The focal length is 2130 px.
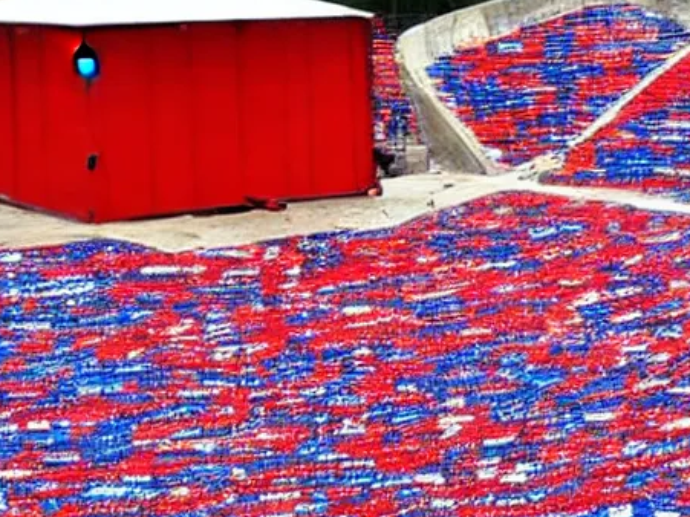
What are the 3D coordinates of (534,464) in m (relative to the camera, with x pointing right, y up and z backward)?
(2.10, -2.28, -23.50)

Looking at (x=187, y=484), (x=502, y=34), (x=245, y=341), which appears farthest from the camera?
(x=502, y=34)

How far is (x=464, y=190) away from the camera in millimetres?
39392

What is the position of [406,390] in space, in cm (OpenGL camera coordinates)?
(76, -164, -2636)

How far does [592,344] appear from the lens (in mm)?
28271

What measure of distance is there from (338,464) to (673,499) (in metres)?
3.90

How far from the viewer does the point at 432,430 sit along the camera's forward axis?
979 inches

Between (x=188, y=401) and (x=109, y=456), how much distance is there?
2.17m

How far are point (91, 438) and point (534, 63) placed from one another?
76.9 feet

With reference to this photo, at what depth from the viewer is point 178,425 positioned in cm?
2521

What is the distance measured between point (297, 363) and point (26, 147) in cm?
1164

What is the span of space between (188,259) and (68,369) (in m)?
6.15

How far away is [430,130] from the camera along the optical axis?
43.8 meters

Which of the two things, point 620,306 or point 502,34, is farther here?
point 502,34

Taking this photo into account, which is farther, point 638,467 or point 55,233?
point 55,233

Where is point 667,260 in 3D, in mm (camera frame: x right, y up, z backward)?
(4962, -32, -32631)

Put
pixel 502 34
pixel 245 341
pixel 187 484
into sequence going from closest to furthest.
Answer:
1. pixel 187 484
2. pixel 245 341
3. pixel 502 34

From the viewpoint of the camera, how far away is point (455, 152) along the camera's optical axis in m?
42.8

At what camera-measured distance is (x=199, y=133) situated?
123 ft

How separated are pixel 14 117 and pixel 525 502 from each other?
1825cm

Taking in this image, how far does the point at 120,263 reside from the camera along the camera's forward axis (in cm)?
3276

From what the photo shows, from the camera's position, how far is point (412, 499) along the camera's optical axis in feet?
74.0

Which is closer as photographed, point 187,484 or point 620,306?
point 187,484
